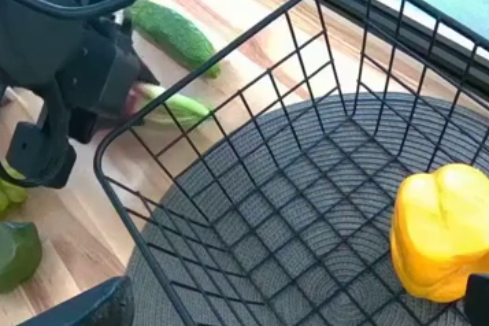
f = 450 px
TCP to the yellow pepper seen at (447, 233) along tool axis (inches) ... 5.8
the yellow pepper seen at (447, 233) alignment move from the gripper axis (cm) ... 9.9 right / 4.5 down
